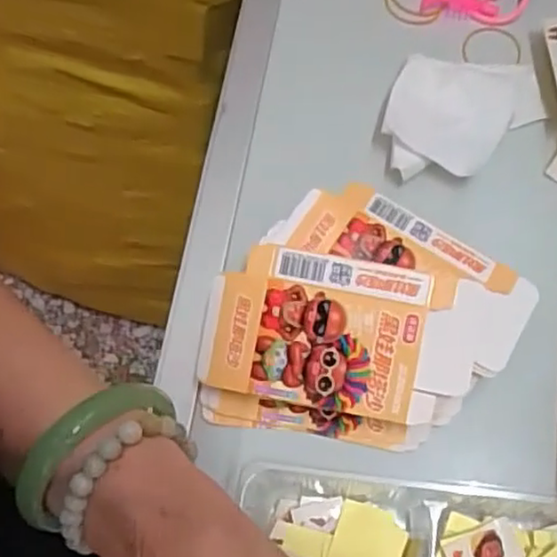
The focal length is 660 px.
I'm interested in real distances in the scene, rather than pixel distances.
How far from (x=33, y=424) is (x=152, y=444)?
57 millimetres

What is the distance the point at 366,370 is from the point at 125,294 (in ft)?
2.351

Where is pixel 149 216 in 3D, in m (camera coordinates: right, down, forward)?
(-0.161, -0.077, 0.867)

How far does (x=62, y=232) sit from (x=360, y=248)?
0.656 metres

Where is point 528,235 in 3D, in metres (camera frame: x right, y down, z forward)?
(0.167, -0.028, 0.427)

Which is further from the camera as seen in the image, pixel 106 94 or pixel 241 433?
pixel 106 94

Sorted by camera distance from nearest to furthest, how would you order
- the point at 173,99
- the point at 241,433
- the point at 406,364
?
1. the point at 406,364
2. the point at 241,433
3. the point at 173,99

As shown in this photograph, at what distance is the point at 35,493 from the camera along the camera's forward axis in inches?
11.00

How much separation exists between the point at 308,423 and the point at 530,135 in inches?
9.70

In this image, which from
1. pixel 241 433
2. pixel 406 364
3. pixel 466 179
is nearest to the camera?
pixel 406 364

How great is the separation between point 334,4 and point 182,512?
0.392 metres

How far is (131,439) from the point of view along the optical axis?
263mm

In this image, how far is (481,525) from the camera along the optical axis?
338 mm

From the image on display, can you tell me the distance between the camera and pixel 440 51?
48.6cm

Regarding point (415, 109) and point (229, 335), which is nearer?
point (229, 335)

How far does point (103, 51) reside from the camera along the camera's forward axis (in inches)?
26.21

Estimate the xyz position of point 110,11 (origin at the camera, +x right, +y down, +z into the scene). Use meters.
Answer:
(-0.145, -0.232, 0.617)

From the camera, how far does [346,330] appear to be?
1.173 ft

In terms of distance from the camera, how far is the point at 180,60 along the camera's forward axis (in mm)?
644

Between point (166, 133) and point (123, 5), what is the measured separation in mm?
149

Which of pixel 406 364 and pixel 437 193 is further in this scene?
pixel 437 193

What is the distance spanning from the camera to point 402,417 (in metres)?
0.350

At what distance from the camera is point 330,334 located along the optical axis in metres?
0.359
